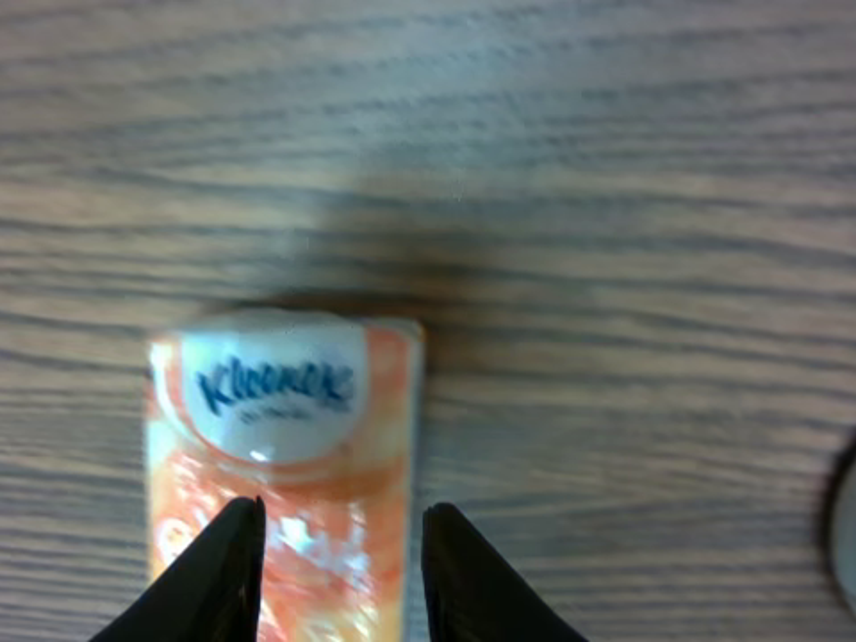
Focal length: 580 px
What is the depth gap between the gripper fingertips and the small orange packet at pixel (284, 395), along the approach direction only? Still 1.7 cm.
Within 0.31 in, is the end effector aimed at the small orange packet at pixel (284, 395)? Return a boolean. False
